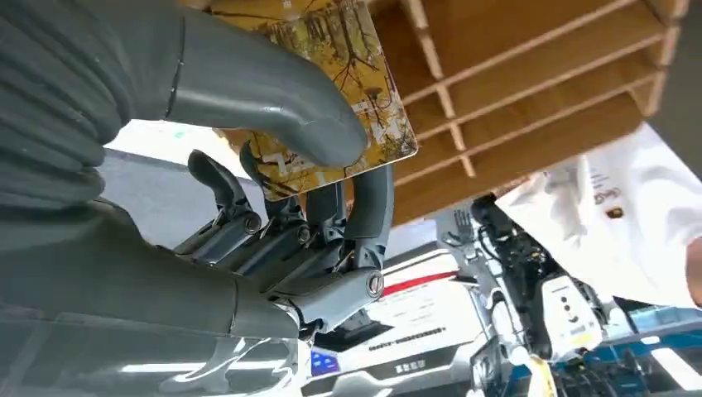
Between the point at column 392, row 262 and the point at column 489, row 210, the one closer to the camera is the point at column 489, row 210.
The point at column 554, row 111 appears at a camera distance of 0.6 feet.
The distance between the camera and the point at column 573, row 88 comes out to 0.6 feet.
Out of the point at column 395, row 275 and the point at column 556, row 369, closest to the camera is the point at column 556, row 369.
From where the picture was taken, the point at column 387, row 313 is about 25.8 feet away.
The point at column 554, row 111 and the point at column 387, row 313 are 26.6 feet apart.
